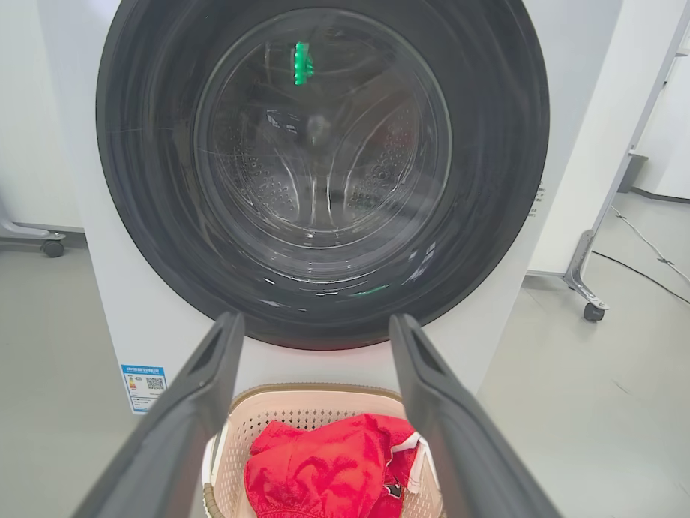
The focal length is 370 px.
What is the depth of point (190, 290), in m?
0.455
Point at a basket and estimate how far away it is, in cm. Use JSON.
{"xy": [307, 406], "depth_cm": 55.6}
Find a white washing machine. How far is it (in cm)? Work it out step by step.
Position in the image: (317, 141)
Opposite edges: (79, 206), (547, 206)
Size in the image = 547 − 79 = 468 px
Real size ≈ 57.1 cm
Depth = focal length × real size ÷ size in the image = 370 × 57.1 ÷ 468 = 45.1 cm
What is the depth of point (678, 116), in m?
2.532
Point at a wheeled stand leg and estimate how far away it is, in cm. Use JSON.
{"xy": [594, 310], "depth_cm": 107.5}
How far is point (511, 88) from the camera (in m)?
0.346
